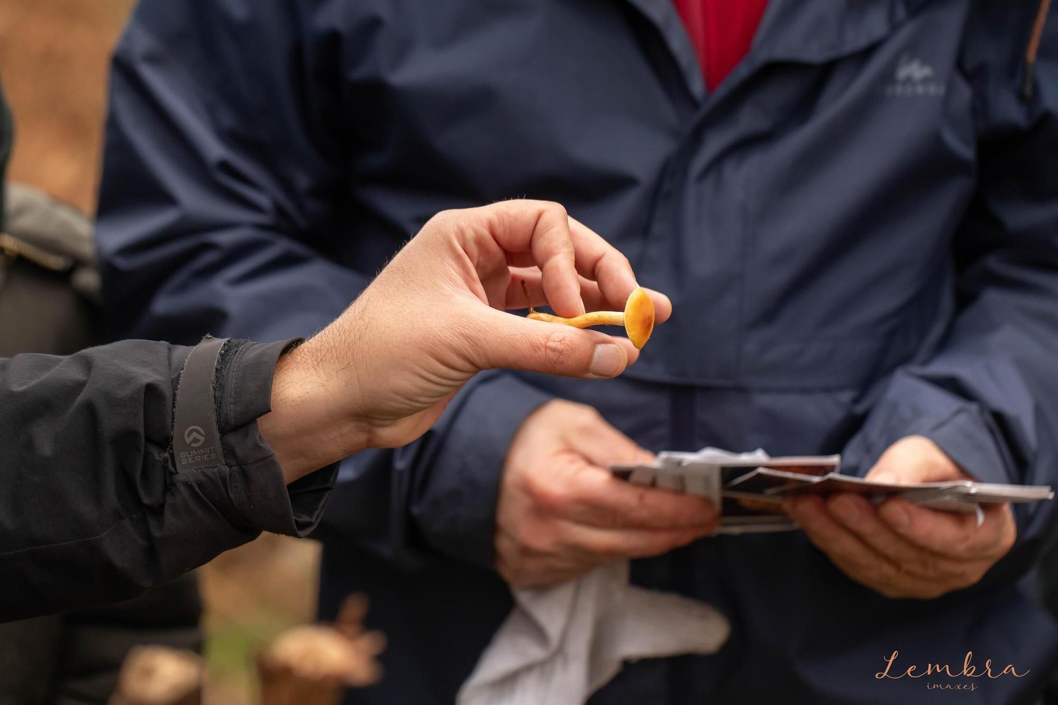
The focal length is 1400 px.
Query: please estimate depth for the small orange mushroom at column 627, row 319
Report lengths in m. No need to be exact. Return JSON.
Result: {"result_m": 0.63}
